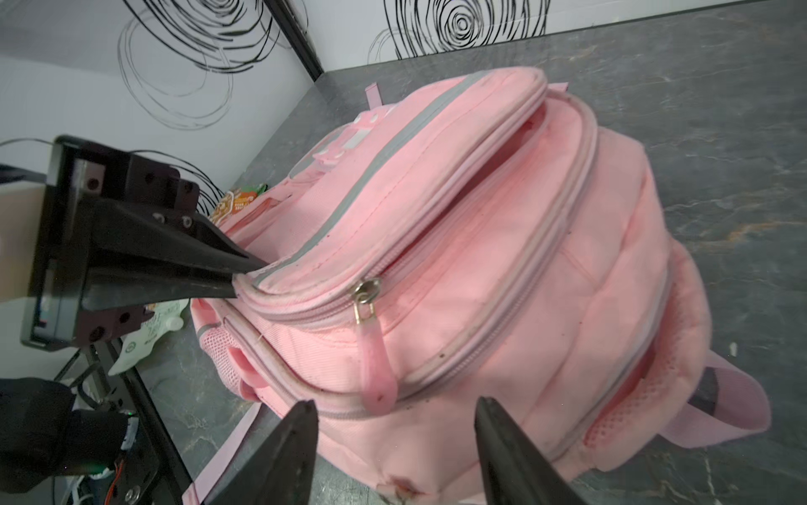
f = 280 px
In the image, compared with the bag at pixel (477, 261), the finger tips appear lower.
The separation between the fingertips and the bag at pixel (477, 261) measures 0.069 metres.
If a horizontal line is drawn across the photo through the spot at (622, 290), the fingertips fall below it.
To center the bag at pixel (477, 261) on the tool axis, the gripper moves 0.040 metres to the right and 0.025 metres up.
